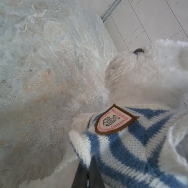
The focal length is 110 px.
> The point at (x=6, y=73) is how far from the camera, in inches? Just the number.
7.7
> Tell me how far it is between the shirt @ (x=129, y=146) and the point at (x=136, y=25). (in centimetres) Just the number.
77.5
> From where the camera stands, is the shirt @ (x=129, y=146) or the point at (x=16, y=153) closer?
shirt @ (x=129, y=146)
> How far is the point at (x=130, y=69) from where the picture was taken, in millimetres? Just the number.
153
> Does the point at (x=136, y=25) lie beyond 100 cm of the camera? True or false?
False.
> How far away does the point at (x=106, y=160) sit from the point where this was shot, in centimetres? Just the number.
8.0
